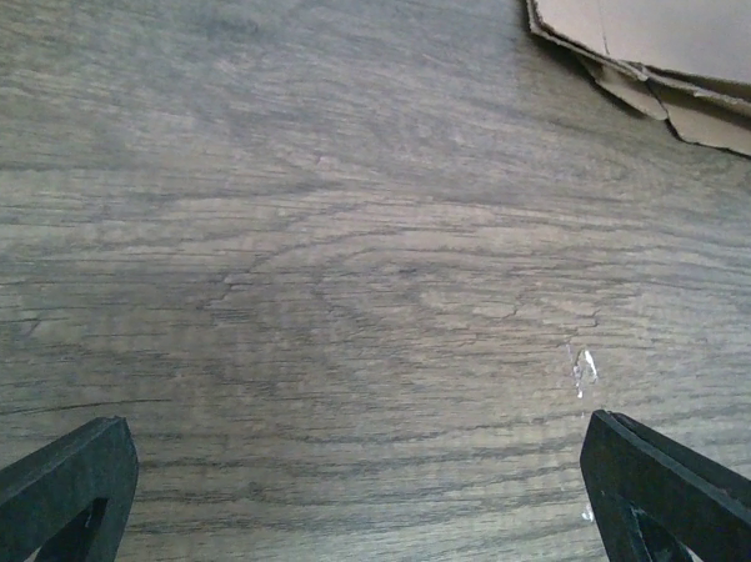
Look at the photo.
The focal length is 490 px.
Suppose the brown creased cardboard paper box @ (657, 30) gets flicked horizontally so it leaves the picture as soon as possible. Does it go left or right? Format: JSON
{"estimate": "right"}
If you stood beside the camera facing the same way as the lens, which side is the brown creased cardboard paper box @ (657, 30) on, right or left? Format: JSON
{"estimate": "right"}
